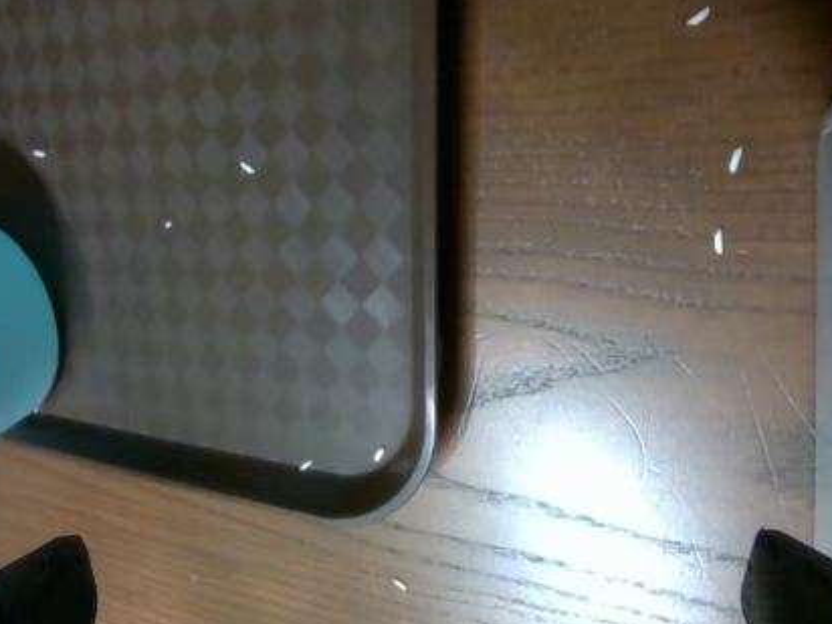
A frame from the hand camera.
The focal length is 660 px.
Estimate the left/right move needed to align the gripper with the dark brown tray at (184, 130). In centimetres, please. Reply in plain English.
Relative to the jaws, the side-to-side position of the dark brown tray at (184, 130) is 9.2 centimetres to the left.
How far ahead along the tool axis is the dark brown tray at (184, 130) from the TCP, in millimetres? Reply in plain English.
Depth-wise, along the approach, the dark brown tray at (184, 130) lies in front of the fingers by 187 millimetres.
